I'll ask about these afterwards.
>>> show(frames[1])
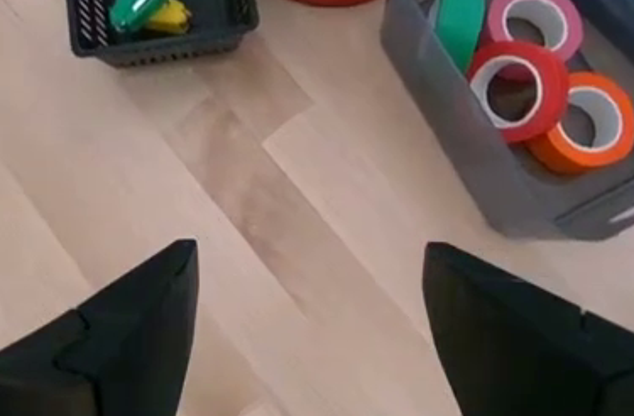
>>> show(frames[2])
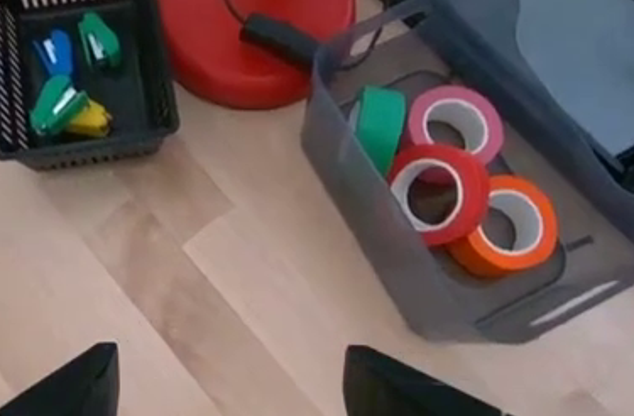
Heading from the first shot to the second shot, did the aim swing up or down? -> up
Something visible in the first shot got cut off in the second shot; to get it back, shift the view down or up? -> down
